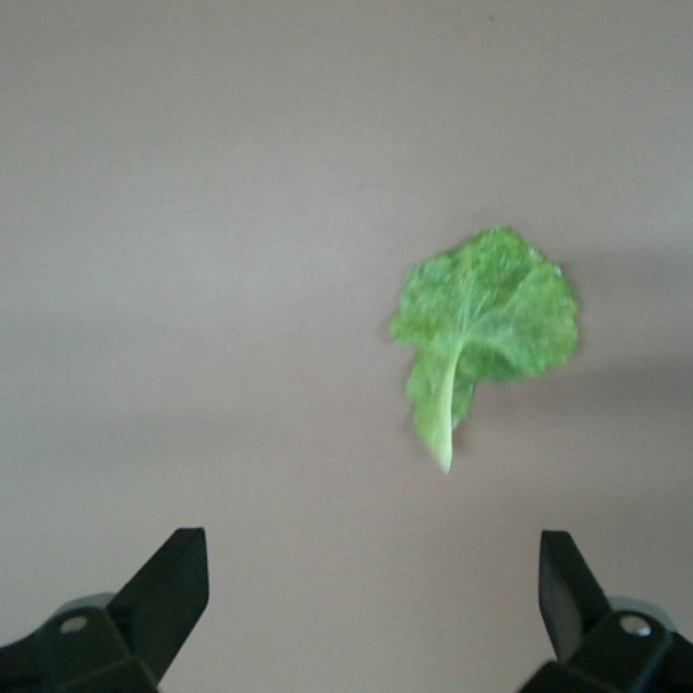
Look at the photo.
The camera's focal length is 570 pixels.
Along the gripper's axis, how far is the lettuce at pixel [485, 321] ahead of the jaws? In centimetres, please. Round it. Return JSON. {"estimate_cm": 24}
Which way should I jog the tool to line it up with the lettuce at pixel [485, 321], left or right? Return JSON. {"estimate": "right"}
